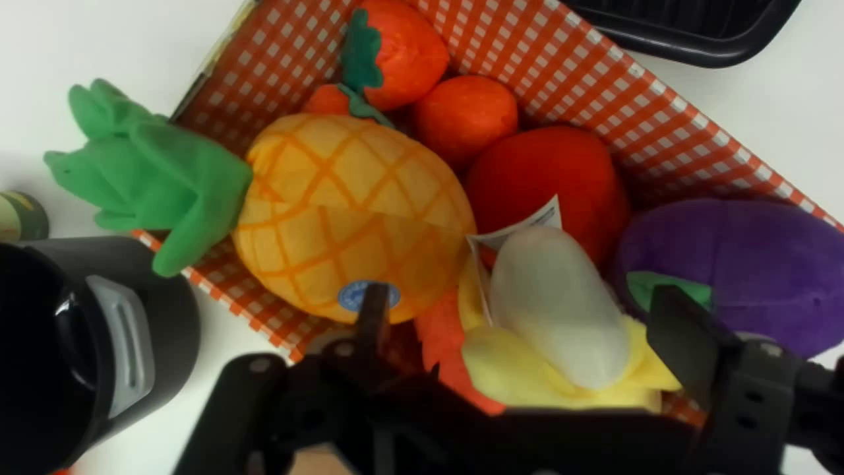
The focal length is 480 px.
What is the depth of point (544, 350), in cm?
16.7
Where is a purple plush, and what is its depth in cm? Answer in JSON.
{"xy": [731, 263], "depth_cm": 17.4}
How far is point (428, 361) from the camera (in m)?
0.234
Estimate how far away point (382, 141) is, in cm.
18.3
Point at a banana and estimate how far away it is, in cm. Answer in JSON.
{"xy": [554, 311], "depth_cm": 16.4}
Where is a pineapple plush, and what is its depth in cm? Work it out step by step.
Position in the image: (356, 211)
Opposite edges: (81, 149), (467, 250)
Span in the image = sqrt((467 - 81)^2 + (250 - 149)^2) = 399 px
Physical span ≈ 14.4 cm
Depth = focal length * physical span / span in the image = 480 * 14.4 / 399 = 17.3 cm
